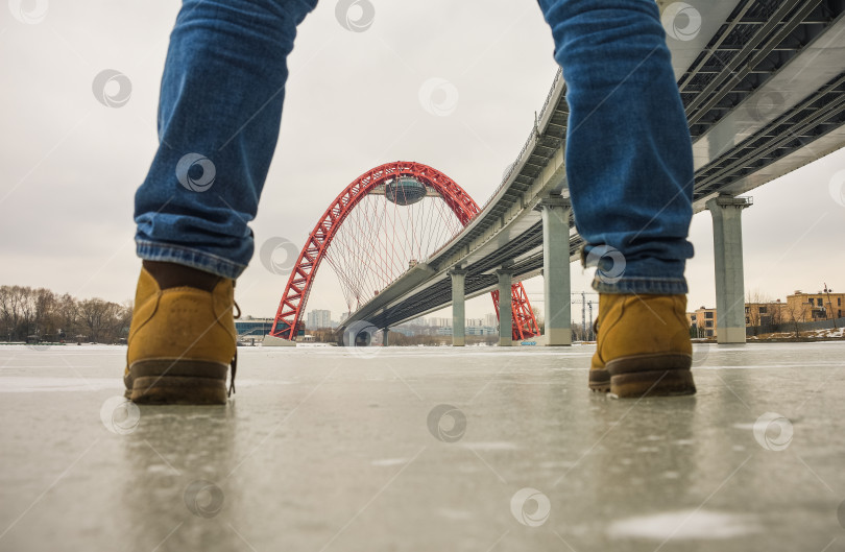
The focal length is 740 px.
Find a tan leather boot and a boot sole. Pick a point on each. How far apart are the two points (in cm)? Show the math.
Tan leather boot: pixel (180, 343), depth ≈ 73.0 cm
Boot sole: pixel (177, 382), depth ≈ 72.8 cm
Offset across the image ≈ 3.8 cm
Depth offset = 73.0 - 72.8 = 0.2 cm
Distance = √(offset across the image² + depth offset²) = √(3.8² + 0.2²) = 3.8 cm
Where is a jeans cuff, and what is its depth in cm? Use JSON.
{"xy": [188, 258], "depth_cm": 73.6}
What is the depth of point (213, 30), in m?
0.752
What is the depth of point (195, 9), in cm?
75.5
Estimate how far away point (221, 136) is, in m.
0.749
